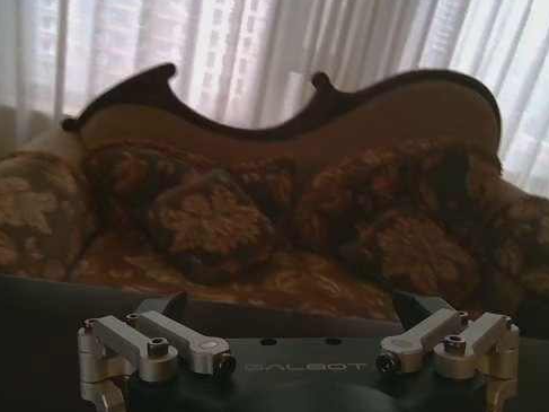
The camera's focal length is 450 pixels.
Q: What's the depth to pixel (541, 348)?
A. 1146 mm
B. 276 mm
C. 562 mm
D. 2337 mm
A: C
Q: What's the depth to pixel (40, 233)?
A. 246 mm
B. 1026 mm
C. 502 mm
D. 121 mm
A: B
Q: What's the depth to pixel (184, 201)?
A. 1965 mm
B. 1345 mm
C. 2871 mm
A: B
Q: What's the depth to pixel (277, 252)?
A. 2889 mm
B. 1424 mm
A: B
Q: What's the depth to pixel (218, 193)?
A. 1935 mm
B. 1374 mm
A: B
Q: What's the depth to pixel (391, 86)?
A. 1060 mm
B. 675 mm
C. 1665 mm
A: C
